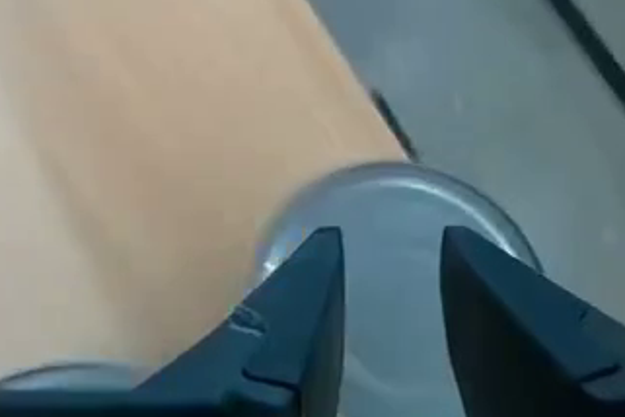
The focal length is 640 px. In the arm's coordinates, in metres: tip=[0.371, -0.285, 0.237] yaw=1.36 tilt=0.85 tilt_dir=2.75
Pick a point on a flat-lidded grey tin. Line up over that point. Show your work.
Flat-lidded grey tin: at (407, 398)
Spot straight below the gripper: (323, 356)
Offset right in the picture: about 0.015 m
Offset up in the picture: about -0.015 m
Picture right, in the arm's axes = (cos(yaw), sin(yaw)) = (cos(1.36), sin(1.36)) = (0.209, 0.978)
Picture up, in the arm's axes = (-sin(yaw), cos(yaw)) = (-0.978, 0.209)
Move = offset right * picture right + offset up * picture up = 0.015 * (0.209, 0.978) + (-0.015) * (-0.978, 0.209) = (0.018, 0.012) m
Target = tip + move = (0.371, -0.285) + (0.018, 0.012) = (0.389, -0.273) m
Distance to move = sqrt(0.018^2 + 0.012^2) = 0.022 m
Lined up to begin with (within 0.02 m)? 0.022 >= 0.02, so no
